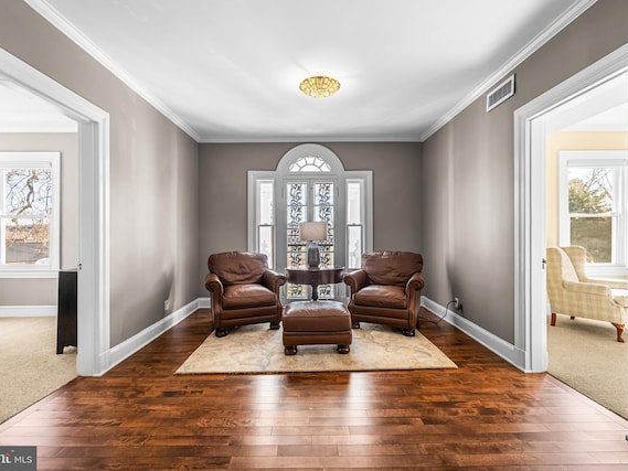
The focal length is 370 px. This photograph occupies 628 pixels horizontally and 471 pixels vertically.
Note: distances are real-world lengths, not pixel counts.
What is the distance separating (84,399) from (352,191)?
451 cm

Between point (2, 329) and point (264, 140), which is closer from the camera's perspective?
point (2, 329)

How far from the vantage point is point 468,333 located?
166 inches

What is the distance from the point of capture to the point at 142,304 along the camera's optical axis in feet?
12.9

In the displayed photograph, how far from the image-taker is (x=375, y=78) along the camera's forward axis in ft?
12.1

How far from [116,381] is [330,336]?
1.85 meters

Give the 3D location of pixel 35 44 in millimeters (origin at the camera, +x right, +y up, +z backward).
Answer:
(-1820, 1250, -2421)

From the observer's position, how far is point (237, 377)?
120 inches

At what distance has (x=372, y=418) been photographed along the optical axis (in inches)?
92.7

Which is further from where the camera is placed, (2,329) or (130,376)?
(2,329)

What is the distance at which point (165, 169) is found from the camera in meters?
4.56

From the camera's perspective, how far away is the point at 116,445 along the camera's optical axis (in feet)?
6.82

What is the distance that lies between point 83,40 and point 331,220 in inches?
158

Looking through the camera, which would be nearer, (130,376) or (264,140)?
(130,376)

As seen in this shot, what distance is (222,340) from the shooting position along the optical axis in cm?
407

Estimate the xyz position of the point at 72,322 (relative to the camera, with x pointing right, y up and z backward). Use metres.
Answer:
(-2.34, -0.84, -3.59)

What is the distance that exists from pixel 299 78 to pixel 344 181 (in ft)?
8.23

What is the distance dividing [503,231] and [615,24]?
1.76 metres

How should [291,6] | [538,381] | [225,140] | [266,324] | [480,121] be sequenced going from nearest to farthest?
[291,6] → [538,381] → [480,121] → [266,324] → [225,140]

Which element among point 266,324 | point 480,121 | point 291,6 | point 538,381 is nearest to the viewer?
point 291,6

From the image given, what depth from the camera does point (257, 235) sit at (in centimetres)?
599

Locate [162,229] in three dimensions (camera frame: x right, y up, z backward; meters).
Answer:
(-1.84, 0.07, -4.49)

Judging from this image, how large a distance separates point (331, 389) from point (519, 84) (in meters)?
3.01
